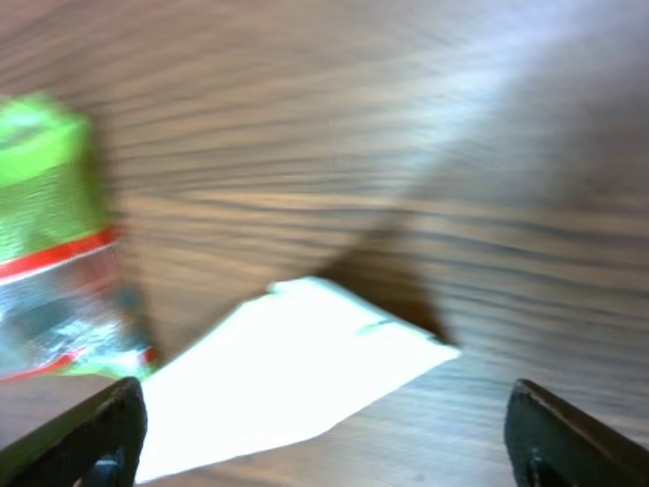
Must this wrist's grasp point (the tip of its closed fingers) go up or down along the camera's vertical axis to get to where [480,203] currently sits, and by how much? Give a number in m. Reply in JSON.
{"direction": "up", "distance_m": 0.048}

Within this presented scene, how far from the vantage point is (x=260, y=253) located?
0.666 ft

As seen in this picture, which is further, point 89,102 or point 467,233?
point 89,102

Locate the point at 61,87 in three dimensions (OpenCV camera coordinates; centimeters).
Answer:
(-13.7, -8.1, 22.5)

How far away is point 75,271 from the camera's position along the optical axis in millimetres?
226

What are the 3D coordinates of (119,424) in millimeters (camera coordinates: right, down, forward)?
(-40, 35, 84)

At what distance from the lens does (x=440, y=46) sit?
143 mm

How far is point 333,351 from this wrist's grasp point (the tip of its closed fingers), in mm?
96

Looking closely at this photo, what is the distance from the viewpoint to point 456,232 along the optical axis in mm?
160

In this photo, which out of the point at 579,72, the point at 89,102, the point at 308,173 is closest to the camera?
the point at 579,72

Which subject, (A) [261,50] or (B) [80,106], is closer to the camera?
(A) [261,50]

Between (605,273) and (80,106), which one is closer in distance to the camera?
(605,273)

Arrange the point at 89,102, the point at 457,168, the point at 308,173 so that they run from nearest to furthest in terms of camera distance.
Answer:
the point at 457,168 → the point at 308,173 → the point at 89,102

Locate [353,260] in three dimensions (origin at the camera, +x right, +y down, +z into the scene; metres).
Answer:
(0.012, 0.007, 0.182)

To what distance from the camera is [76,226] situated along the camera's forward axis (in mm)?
223

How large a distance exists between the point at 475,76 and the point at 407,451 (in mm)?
162

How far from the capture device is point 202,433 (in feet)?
0.814

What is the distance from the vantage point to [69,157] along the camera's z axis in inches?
8.47

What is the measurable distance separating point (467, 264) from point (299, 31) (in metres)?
0.106

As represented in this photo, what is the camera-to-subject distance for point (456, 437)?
0.617ft

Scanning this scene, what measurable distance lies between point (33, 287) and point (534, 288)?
22.9 cm

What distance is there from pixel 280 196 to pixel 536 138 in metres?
0.100

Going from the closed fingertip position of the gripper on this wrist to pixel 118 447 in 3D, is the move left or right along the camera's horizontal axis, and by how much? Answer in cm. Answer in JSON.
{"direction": "left", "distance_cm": 3.9}

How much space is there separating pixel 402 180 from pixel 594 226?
65 millimetres

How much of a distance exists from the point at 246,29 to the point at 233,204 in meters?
0.074

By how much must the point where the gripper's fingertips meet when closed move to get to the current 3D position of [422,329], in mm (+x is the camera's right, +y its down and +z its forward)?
(40, 0, 84)

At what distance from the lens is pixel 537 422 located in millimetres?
80
